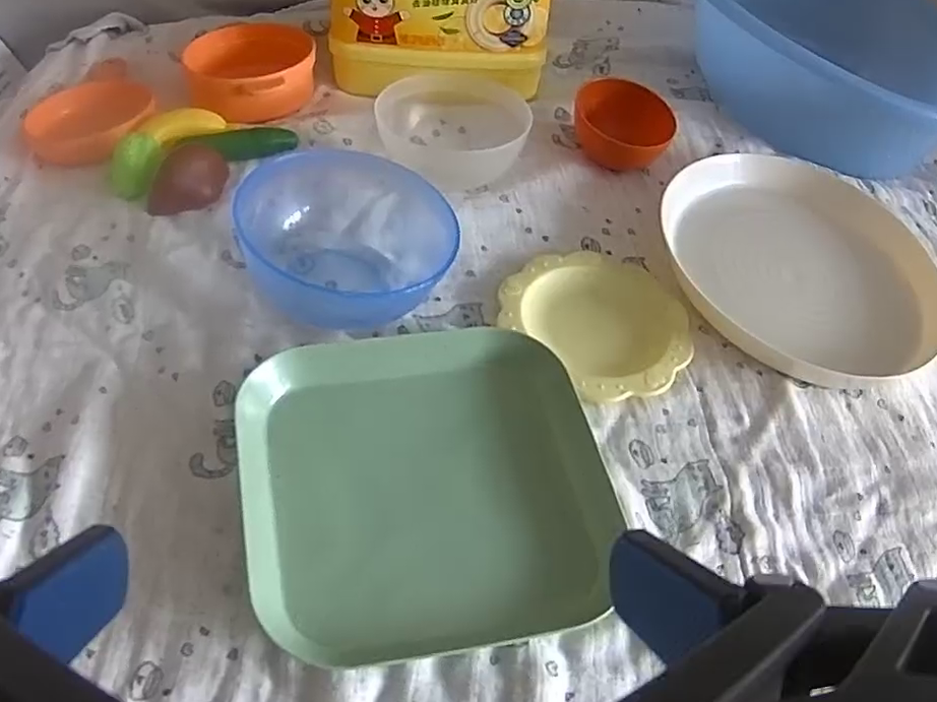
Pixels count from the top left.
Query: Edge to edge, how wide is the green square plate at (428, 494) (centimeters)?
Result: Approximately 14.4 centimeters
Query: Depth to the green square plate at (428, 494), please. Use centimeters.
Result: Approximately 29.6 centimeters
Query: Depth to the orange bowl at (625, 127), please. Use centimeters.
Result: Approximately 45.1 centimeters
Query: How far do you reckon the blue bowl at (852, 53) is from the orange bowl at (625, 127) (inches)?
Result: Approximately 12.0 inches
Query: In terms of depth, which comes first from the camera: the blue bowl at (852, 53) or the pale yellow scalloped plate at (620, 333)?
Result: The pale yellow scalloped plate
